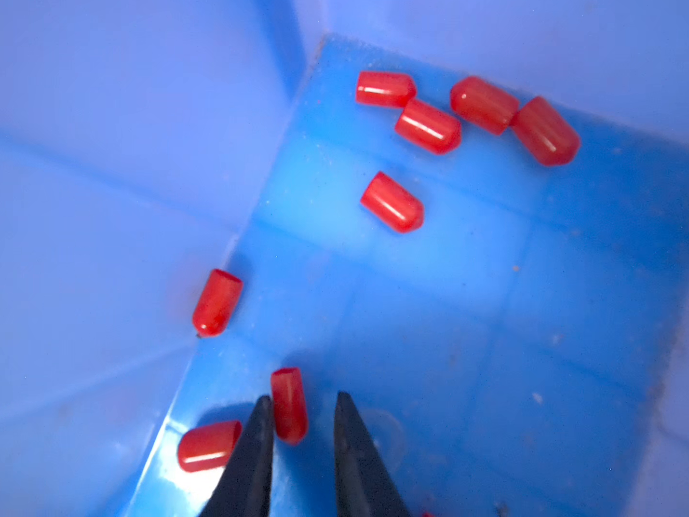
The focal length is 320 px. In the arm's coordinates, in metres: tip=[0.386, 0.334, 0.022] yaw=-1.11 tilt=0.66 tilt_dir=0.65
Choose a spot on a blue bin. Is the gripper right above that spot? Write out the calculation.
Blue bin: pixel (117, 132)
Where the gripper would land: (308, 411)
Error right in the image: about -0.031 m
Error up in the image: about 0.060 m
Image right, in the arm's axes = (cos(yaw), sin(yaw)) = (cos(-1.11), sin(-1.11)) = (0.445, -0.896)
Image up, in the arm's axes = (-sin(yaw), cos(yaw)) = (0.896, 0.445)
Move = error right * image right + error up * image up = -0.031 * (0.445, -0.896) + 0.060 * (0.896, 0.445) = (0.040, 0.054) m
Target = tip + move = (0.386, 0.334) + (0.040, 0.054) = (0.426, 0.388) m
Distance to move = sqrt(0.040^2 + 0.054^2) = 0.067 m
Lined up (within 0.02 m)? 0.067 >= 0.02, so no
